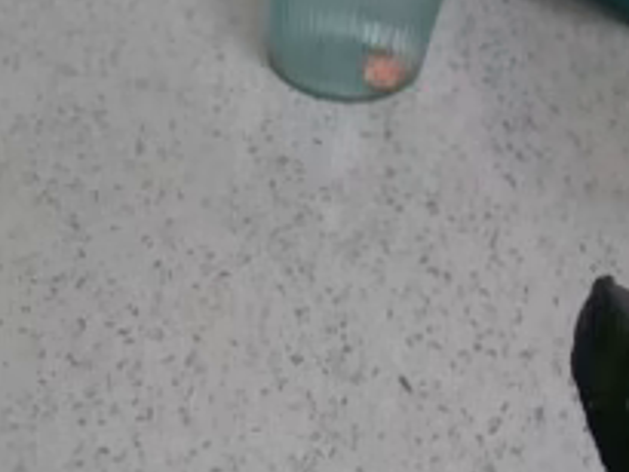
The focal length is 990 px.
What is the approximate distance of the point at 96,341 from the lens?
35.1 centimetres

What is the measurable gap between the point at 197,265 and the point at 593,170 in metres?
0.17

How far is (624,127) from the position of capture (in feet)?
1.53

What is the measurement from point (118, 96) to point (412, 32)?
13.0cm

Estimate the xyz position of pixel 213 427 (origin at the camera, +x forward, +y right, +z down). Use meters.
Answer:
(0.331, -0.034, 0.065)

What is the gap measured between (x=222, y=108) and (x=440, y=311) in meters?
0.14

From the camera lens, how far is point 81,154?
1.379 feet

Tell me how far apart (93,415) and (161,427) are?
24mm

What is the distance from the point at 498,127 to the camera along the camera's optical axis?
1.503 ft

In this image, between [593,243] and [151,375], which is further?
[593,243]

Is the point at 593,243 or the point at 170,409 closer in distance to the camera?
the point at 170,409

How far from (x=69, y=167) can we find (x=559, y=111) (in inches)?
8.51

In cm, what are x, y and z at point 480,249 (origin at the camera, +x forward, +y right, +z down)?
(40.4, 6.1, 0.6)

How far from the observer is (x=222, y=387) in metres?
0.34

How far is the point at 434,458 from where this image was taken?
1.093 ft

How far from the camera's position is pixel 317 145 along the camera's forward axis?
439mm

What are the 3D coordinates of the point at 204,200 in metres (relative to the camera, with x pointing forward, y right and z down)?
(0.409, -0.046, -0.014)

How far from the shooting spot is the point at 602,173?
44.4 centimetres

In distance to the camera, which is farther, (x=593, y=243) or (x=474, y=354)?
(x=593, y=243)

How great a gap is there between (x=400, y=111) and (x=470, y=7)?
0.09 meters

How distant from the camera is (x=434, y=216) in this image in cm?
41.6
